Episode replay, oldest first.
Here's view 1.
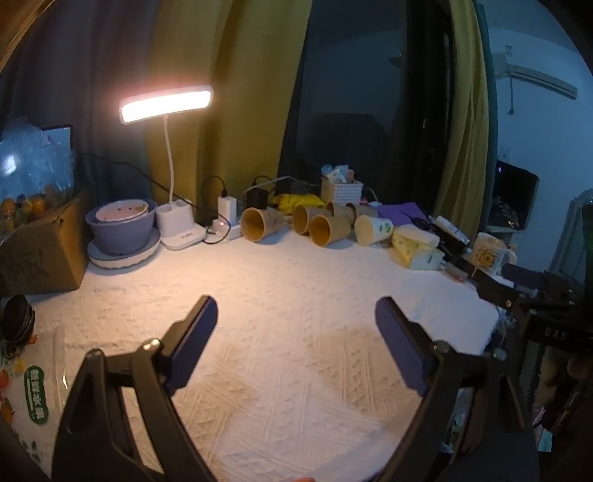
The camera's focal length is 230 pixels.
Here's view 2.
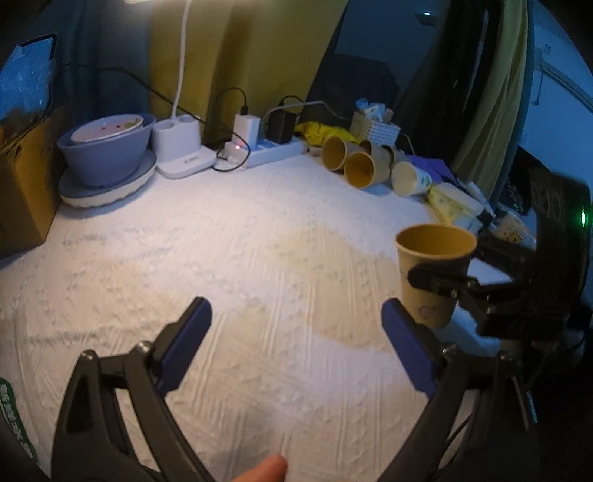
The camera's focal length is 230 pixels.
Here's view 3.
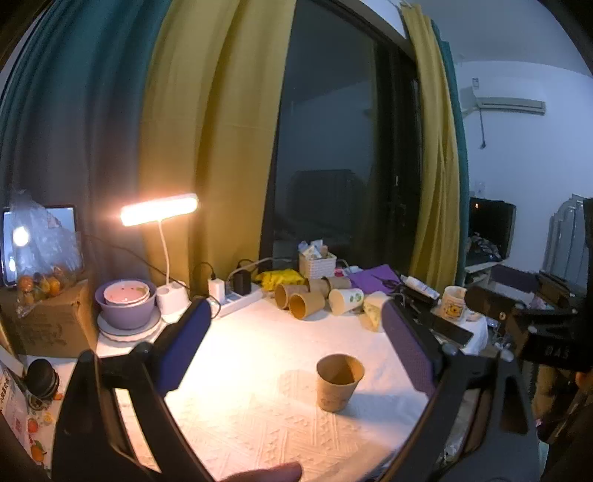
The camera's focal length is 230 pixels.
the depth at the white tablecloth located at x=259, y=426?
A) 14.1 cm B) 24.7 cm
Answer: B
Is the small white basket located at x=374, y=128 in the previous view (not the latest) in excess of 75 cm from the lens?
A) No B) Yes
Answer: A
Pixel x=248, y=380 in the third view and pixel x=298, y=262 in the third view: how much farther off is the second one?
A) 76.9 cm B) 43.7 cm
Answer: B
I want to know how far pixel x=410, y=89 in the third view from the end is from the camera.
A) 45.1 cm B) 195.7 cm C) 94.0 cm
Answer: C
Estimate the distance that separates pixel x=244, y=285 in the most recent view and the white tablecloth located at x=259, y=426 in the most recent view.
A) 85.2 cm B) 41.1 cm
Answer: B
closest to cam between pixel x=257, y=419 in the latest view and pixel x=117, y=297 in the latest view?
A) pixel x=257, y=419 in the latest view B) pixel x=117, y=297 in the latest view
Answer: A
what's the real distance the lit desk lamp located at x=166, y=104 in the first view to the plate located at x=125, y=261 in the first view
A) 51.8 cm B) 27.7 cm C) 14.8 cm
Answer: B
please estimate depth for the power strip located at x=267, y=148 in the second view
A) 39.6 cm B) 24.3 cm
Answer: A
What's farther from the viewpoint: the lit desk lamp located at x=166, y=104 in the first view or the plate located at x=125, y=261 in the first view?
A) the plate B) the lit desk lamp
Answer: A
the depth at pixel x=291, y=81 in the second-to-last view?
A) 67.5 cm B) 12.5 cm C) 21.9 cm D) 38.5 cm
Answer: D
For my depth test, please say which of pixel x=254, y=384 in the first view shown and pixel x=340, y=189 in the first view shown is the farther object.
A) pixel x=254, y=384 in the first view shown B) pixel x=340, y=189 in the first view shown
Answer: B
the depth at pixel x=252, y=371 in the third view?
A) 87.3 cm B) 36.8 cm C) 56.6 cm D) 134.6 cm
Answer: B
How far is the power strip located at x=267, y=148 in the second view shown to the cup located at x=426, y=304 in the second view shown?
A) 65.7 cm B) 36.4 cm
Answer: B
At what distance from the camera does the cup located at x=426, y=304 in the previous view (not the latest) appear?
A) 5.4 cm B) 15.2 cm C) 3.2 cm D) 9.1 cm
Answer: B
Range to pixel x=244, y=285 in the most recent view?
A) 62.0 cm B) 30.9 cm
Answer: A
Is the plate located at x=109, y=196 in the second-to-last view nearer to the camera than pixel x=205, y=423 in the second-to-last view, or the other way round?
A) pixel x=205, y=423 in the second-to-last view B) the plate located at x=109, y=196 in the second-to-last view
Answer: A
